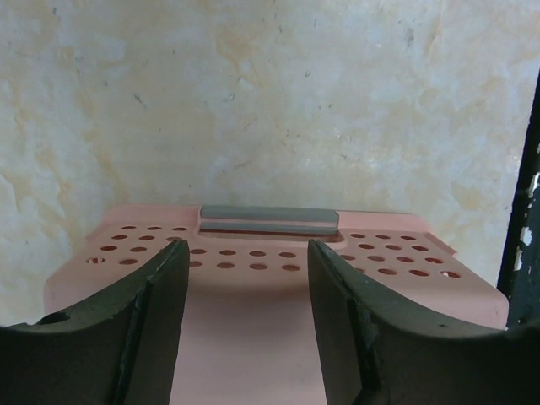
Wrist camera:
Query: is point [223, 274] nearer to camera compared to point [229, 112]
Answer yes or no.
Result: Yes.
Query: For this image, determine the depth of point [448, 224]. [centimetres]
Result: 23.2 cm.
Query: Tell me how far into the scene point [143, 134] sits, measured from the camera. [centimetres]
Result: 20.9 cm.
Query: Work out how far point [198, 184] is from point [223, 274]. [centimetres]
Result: 8.1 cm.
